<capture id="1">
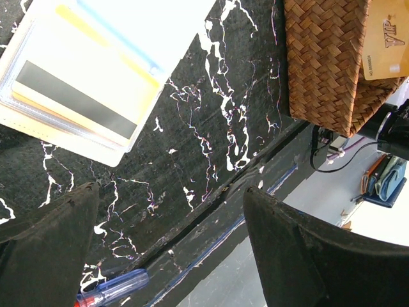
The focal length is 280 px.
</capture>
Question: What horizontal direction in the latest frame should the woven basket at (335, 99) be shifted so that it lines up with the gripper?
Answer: Left

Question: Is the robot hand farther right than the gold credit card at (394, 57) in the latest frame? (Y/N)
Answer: N

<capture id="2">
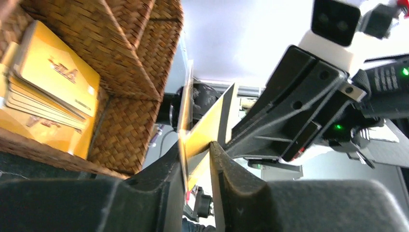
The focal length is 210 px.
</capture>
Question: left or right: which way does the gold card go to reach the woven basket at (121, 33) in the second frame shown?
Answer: Right

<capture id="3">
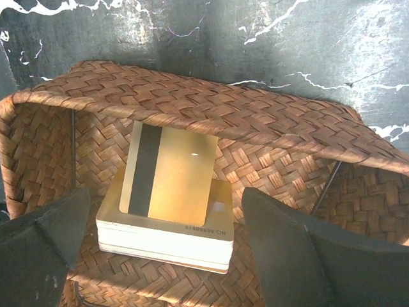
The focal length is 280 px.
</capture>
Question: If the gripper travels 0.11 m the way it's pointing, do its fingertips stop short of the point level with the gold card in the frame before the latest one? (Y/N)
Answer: N

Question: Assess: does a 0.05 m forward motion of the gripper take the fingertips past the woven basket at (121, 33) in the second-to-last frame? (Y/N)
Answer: N

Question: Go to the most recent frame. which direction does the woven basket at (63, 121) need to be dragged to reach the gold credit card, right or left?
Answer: Right

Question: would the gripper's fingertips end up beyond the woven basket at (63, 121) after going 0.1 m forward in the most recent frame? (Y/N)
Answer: Y

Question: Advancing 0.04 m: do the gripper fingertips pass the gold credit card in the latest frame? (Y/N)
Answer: Y

